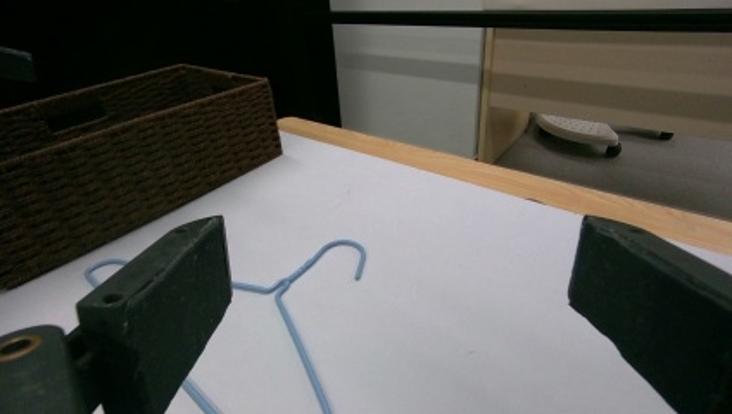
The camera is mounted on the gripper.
Estimate how far from the lens the wicker basket @ (x=130, y=156) is. Report lengths in m.
=> approx. 0.421 m
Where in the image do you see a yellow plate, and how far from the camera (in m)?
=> This image doesn't seem to have a yellow plate in it.
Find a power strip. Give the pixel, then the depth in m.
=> This photo doesn't show any power strip.
